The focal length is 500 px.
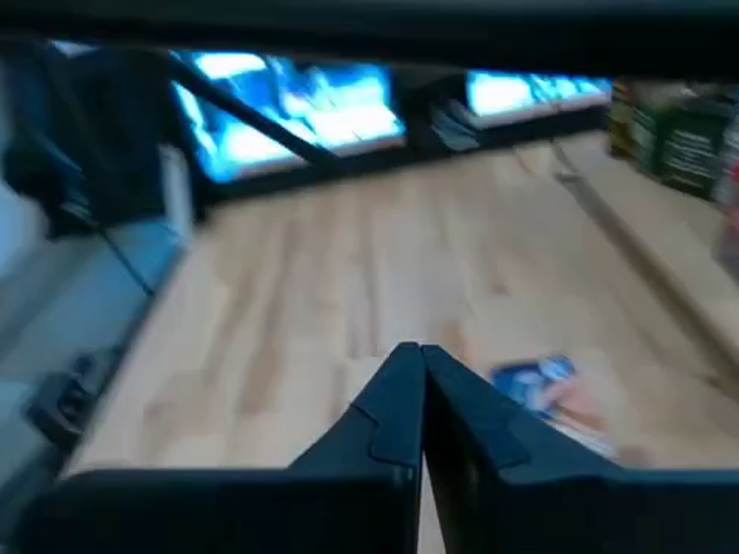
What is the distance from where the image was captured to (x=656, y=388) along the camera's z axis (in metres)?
0.369

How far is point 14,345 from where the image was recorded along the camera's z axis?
60.3 cm

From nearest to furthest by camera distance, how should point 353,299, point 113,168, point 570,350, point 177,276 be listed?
point 570,350 < point 353,299 < point 177,276 < point 113,168

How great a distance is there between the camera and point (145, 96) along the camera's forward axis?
0.726m

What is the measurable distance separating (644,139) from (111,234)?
759 millimetres

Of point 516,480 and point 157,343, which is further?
point 157,343

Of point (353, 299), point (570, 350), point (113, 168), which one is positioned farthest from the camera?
point (113, 168)

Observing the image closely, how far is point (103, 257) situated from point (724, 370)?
76.6cm

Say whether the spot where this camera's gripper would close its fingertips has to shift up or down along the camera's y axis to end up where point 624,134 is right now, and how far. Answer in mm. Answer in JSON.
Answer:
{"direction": "up", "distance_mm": 175}

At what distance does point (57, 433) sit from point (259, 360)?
181 mm

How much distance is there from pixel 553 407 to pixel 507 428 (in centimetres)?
26.3

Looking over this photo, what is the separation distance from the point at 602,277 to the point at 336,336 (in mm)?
263

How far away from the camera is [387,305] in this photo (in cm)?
51.3

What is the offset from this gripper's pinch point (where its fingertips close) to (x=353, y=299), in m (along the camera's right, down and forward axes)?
(-0.028, 0.005, 0.426)

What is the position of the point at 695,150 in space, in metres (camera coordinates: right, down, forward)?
(0.296, -0.116, 0.451)

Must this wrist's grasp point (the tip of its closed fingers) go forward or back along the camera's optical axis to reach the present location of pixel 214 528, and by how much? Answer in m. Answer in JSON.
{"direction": "back", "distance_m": 0.073}

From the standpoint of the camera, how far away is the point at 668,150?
476mm

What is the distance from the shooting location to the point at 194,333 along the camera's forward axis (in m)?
0.545

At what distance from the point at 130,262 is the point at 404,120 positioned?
17.82 inches

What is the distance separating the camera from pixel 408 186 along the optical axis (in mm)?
719

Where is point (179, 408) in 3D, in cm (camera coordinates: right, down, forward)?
(-17.4, 12.0, 45.5)

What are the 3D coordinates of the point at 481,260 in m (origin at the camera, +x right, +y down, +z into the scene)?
(0.120, -0.017, 0.540)

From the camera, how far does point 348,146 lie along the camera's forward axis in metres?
0.785

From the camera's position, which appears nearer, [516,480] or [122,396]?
[516,480]

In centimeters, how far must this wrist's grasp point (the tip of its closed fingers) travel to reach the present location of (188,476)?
7.7

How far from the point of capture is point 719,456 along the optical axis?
0.320 m

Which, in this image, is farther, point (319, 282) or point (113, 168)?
point (113, 168)
